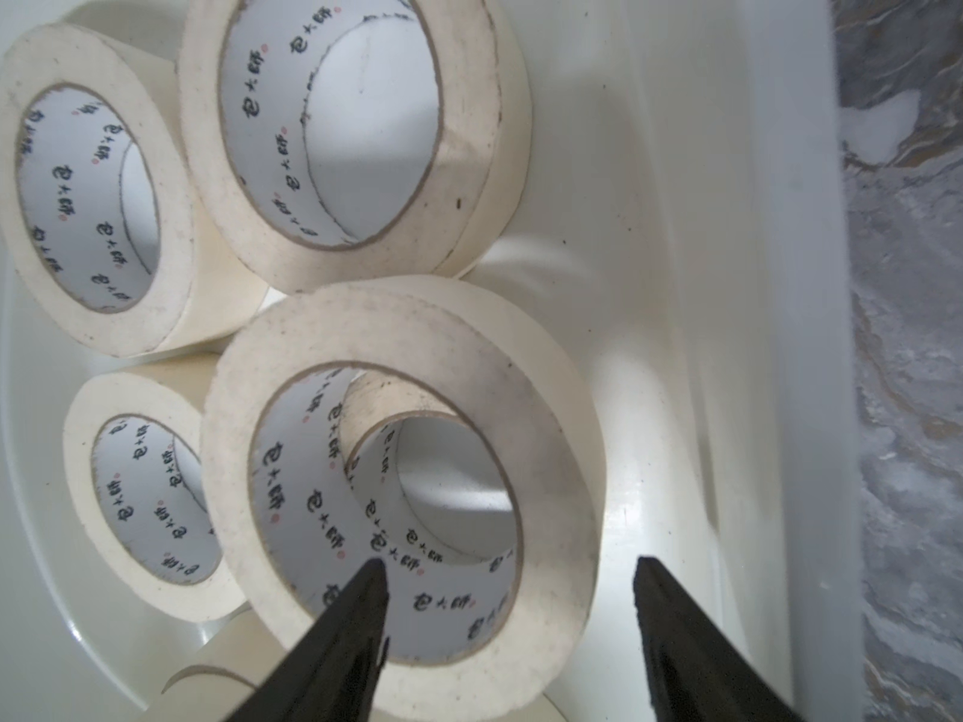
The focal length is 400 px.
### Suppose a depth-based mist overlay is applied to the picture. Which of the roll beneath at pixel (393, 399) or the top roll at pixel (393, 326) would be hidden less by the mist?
the top roll

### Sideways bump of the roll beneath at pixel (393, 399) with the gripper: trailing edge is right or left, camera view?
right

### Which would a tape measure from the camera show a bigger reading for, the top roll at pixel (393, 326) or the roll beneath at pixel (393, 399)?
the roll beneath

